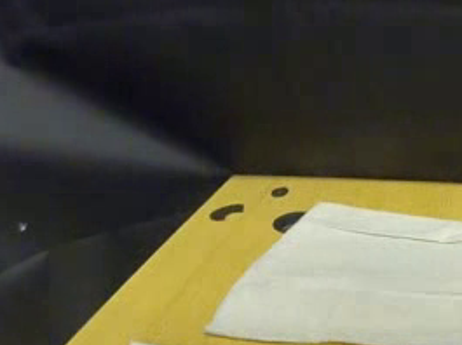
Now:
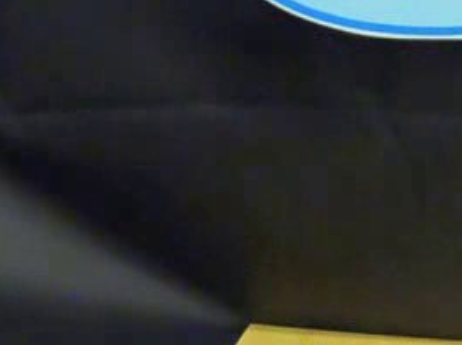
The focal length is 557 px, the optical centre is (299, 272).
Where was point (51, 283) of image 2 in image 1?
[79, 150]
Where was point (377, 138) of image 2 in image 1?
[294, 23]
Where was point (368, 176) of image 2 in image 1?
[294, 51]
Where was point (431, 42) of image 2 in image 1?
out of view
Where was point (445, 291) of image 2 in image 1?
[367, 137]
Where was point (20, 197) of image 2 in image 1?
[54, 89]
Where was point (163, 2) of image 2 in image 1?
out of view
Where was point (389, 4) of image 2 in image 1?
out of view
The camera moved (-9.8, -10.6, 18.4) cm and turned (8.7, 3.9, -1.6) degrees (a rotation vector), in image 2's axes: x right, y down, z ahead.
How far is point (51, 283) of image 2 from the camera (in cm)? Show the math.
Same point in image 1: (79, 150)
Lens distortion: too large to triangulate
Depth: about 53.6 cm
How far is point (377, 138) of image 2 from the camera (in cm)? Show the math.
Same point in image 1: (294, 23)
Lens distortion: too large to triangulate
Depth: about 41.6 cm
